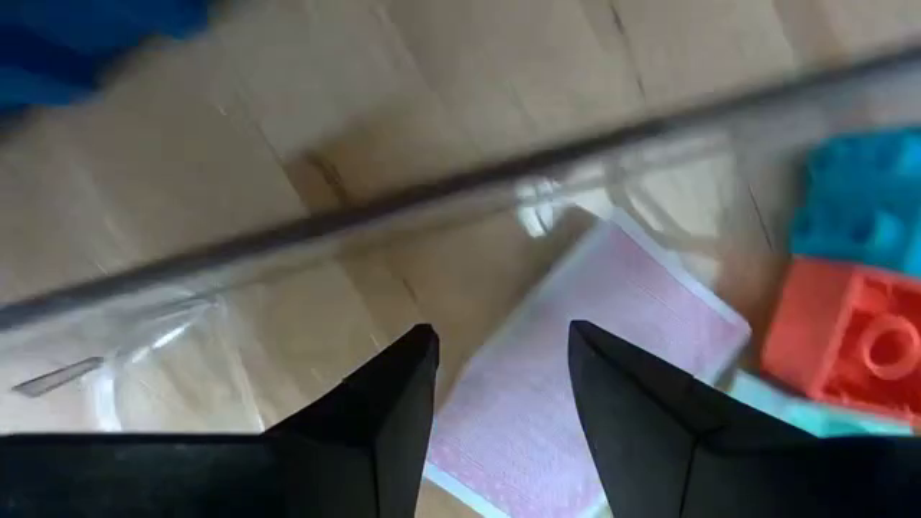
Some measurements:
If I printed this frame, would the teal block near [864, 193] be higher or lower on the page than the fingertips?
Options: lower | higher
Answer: higher
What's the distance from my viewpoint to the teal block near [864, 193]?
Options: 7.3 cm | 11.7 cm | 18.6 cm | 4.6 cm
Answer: 11.7 cm
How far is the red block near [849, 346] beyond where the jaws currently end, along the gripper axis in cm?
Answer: 0.6 cm
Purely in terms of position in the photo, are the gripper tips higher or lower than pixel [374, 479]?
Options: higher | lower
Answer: higher
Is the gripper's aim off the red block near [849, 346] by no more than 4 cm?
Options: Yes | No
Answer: No
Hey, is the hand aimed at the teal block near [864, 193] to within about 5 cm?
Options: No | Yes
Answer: No
